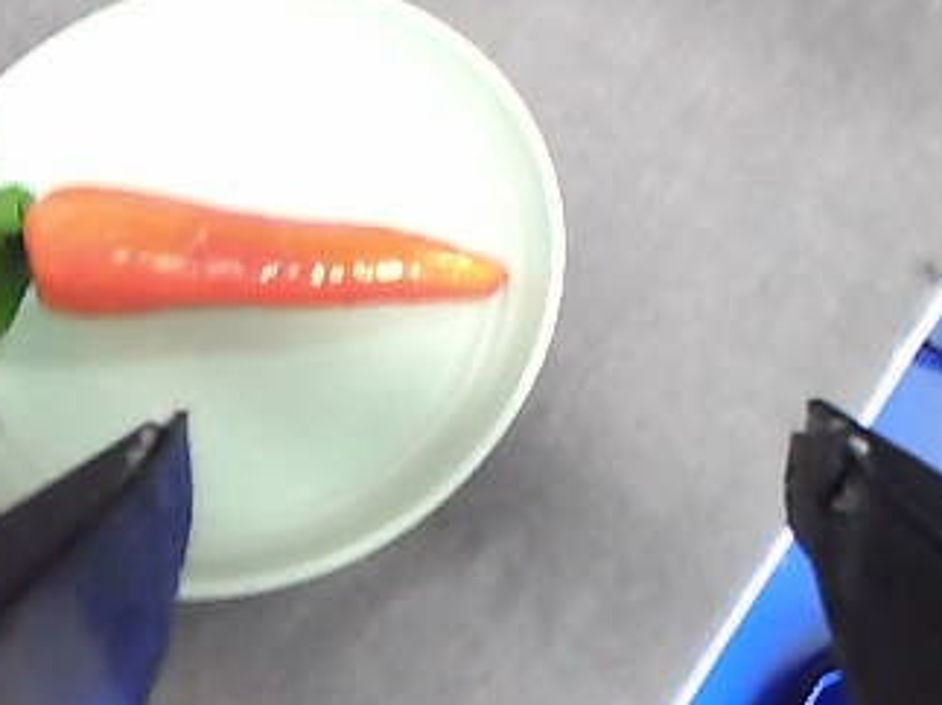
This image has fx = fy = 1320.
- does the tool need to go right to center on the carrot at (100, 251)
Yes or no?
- No.
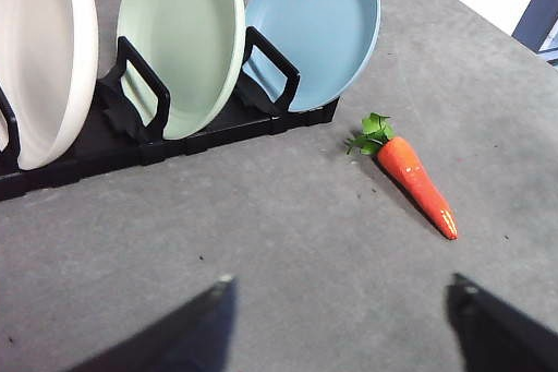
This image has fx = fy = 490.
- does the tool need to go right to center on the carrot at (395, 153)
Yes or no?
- Yes.
